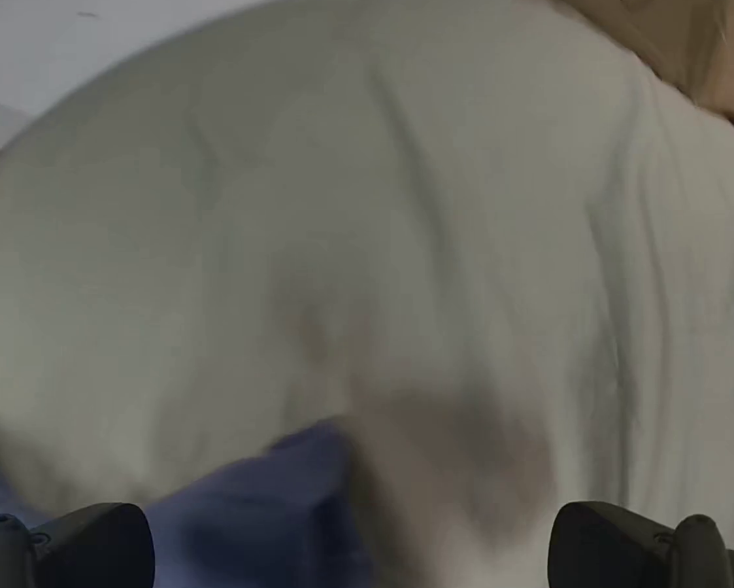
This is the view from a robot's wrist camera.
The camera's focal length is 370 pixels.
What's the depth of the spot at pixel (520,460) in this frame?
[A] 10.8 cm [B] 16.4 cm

[A]

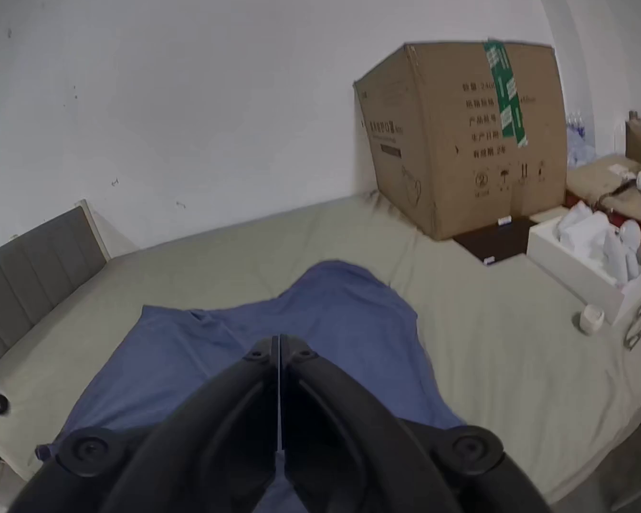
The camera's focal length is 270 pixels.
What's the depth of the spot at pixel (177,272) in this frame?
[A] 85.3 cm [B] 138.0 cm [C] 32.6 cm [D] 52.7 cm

[A]

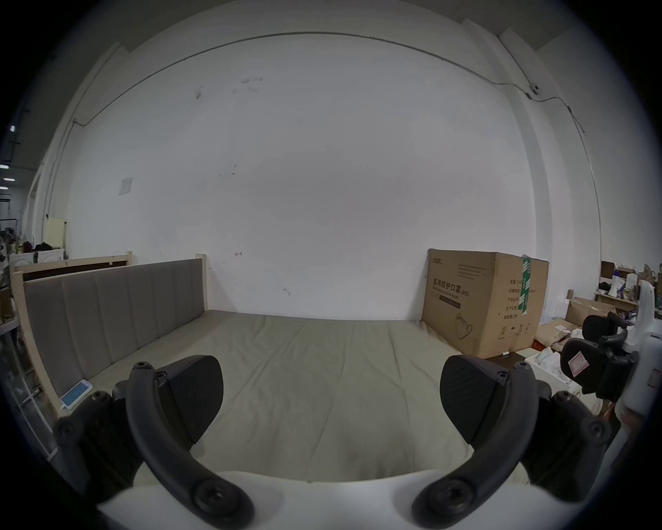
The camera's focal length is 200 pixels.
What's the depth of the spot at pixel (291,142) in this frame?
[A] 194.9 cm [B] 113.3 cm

[B]

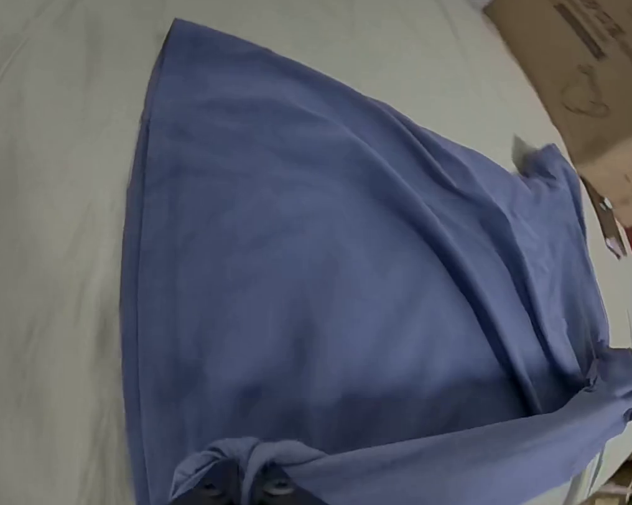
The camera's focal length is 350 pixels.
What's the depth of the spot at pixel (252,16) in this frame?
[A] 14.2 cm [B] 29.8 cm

[B]

